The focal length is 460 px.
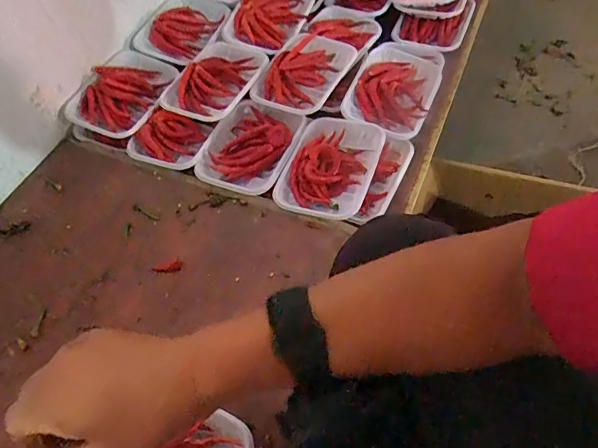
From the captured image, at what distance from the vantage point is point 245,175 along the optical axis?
51.3cm

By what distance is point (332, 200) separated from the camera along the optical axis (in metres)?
0.49

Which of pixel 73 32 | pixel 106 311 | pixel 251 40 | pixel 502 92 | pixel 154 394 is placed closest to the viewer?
pixel 154 394

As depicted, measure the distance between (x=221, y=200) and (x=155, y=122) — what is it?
0.446ft

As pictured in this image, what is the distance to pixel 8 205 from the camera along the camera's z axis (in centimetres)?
51.4

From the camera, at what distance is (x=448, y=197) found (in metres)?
0.70

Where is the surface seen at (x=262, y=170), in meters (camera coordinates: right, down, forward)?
(-0.040, -0.060, 0.520)

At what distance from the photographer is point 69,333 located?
0.42 metres

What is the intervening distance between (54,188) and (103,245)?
10.8 centimetres

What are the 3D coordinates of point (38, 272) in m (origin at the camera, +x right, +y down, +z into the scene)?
(-0.258, 0.048, 0.460)

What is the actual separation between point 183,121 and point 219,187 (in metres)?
0.10

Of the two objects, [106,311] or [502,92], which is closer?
[106,311]

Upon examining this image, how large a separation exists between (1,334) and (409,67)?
0.54 m

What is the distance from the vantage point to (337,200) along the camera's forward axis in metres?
0.49

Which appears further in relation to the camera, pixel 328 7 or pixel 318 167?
pixel 328 7

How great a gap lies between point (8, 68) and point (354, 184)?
37.7cm

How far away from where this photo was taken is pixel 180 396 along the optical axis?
26.3 cm

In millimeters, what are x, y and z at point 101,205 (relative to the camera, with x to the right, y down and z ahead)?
(-214, -20, 503)

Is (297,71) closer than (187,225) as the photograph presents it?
No

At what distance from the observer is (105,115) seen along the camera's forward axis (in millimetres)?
553

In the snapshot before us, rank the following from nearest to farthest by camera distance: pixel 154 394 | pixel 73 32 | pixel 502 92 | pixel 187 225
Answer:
pixel 154 394, pixel 187 225, pixel 73 32, pixel 502 92

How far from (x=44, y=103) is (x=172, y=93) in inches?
5.59

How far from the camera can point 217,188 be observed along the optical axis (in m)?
0.51
